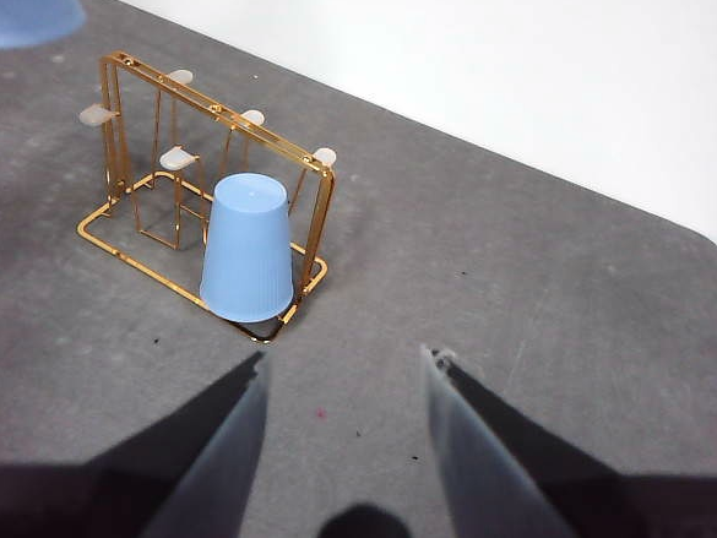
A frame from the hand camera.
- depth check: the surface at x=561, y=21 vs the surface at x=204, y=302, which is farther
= surface at x=561, y=21
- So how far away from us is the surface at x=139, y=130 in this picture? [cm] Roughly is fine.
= 66
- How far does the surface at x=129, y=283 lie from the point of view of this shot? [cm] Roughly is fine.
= 52
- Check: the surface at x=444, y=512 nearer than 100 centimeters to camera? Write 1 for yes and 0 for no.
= 1
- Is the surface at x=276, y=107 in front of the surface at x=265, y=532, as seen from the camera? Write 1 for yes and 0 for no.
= 0
